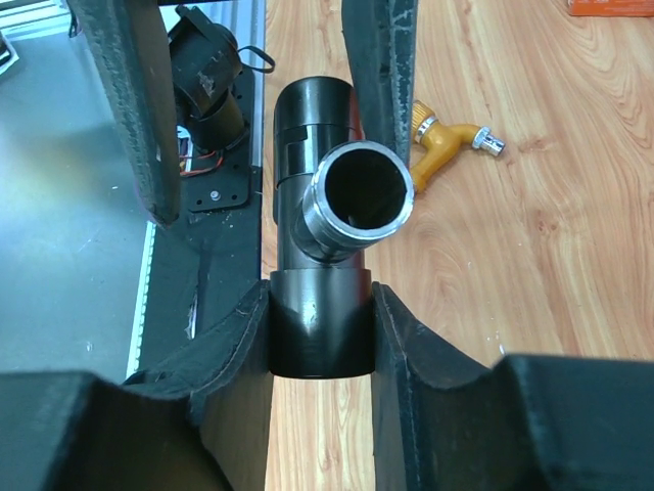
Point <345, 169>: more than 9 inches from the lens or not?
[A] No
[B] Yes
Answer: [A]
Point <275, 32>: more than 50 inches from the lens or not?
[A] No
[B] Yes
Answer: [A]
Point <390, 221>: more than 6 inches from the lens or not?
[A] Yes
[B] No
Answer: [B]
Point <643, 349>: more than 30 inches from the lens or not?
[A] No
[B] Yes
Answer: [A]
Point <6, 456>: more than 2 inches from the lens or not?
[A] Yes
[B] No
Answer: [B]
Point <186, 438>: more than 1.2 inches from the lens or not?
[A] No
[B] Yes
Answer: [B]
